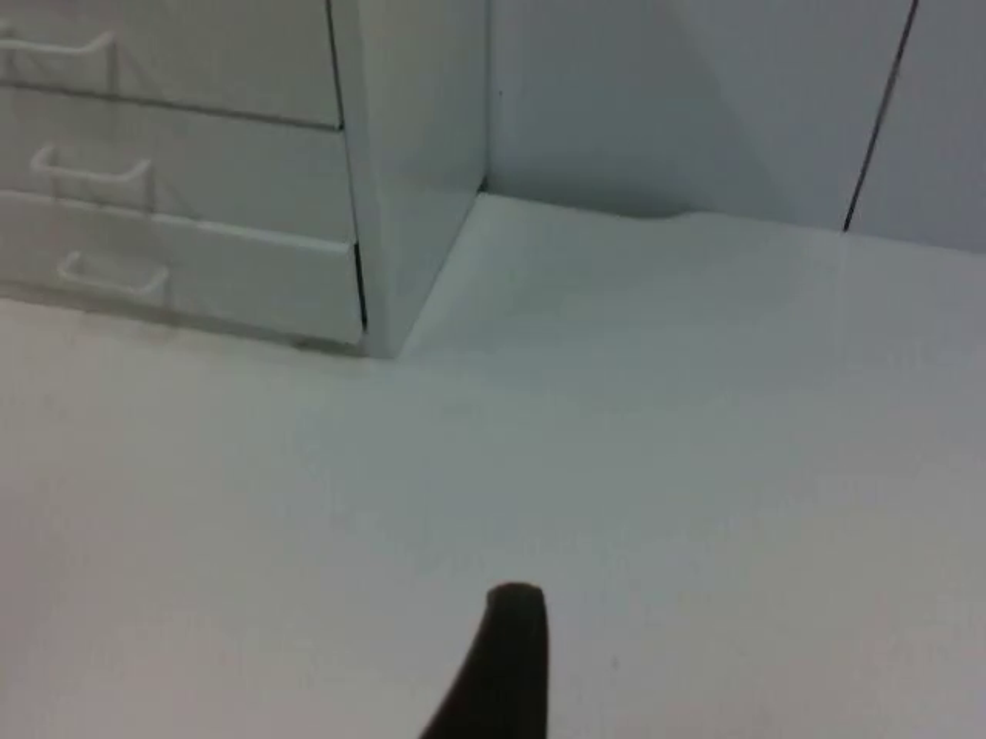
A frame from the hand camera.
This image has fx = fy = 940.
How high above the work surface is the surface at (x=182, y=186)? 0.110 m
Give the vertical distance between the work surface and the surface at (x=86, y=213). 0.083 m
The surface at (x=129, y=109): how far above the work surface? 0.155 m
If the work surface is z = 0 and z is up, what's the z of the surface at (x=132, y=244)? 0.065 m
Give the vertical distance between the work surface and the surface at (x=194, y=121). 0.154 m
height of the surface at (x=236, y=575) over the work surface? 0.000 m
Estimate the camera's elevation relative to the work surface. 0.397 m
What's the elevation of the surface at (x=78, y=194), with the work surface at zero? 0.095 m
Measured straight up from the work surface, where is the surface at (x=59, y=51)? 0.186 m
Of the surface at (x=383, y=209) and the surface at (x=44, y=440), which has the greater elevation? the surface at (x=383, y=209)
